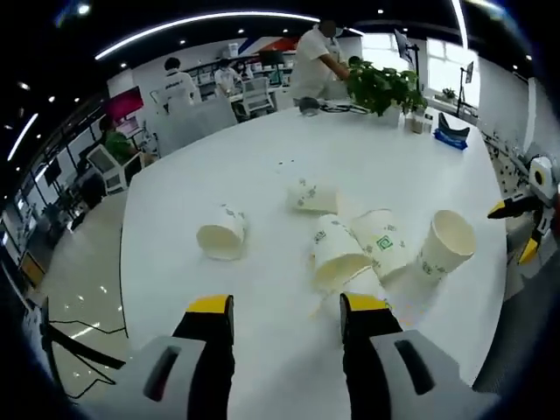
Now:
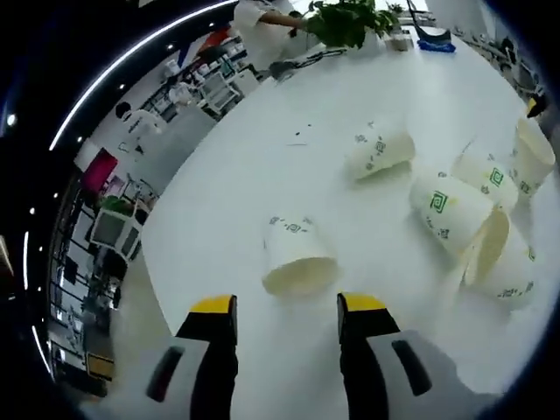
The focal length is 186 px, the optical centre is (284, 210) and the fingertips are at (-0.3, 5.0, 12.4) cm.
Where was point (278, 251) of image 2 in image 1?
[213, 218]
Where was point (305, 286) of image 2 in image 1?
[220, 251]
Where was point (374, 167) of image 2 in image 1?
[304, 205]
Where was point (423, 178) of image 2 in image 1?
[322, 221]
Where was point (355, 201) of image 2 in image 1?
[282, 222]
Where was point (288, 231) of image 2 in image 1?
[224, 212]
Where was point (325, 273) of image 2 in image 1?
[235, 250]
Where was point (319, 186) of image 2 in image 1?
[267, 203]
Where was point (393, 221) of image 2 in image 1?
[296, 244]
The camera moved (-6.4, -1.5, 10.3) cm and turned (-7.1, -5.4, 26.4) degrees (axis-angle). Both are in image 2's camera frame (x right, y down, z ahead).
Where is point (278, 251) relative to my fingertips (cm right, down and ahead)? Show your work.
In image 1: (213, 218)
Lens distortion: too large to triangulate
Depth by eye ≈ 15.6 cm
Right of the camera = (x - centre x) · depth / focal length = (278 - 284) · 15.6 / 186 = -0.5 cm
Down from the camera = (y - centre y) · depth / focal length = (251 - 210) · 15.6 / 186 = 3.4 cm
Offset = (right, down, depth) - fingertips = (-0.5, 3.4, 15.6) - (-0.3, 5.0, 12.4) = (-0.2, -1.6, 3.2) cm
Between the fingers? no
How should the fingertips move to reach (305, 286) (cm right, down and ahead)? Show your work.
In image 1: (220, 251)
Lens distortion: too large to triangulate
Depth by eye ≈ 18.5 cm
Right of the camera ≈ 2.3 cm
Down from the camera ≈ 8.1 cm
Offset = (right, down, depth) - fingertips = (2.3, 8.1, 18.5) - (-0.3, 5.0, 12.4) = (2.6, 3.1, 6.1) cm
Between the fingers? no
